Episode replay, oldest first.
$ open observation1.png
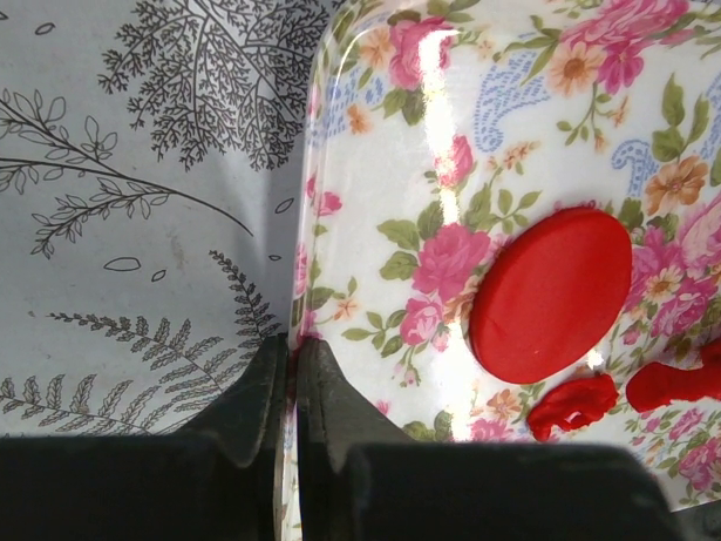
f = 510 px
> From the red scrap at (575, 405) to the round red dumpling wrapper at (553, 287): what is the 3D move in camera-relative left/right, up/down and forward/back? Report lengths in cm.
left 2.6 cm; up 4.7 cm; back 3.4 cm
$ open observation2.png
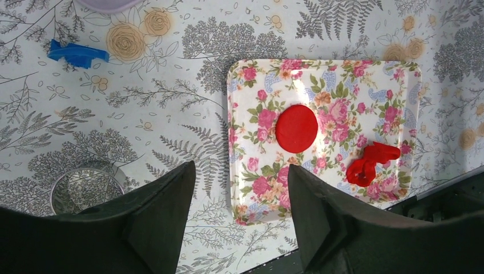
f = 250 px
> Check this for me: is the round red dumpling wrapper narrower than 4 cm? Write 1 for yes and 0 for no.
0
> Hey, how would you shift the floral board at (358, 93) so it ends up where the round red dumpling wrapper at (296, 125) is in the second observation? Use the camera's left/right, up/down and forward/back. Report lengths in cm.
left 9.5 cm; down 4.7 cm; back 2.4 cm
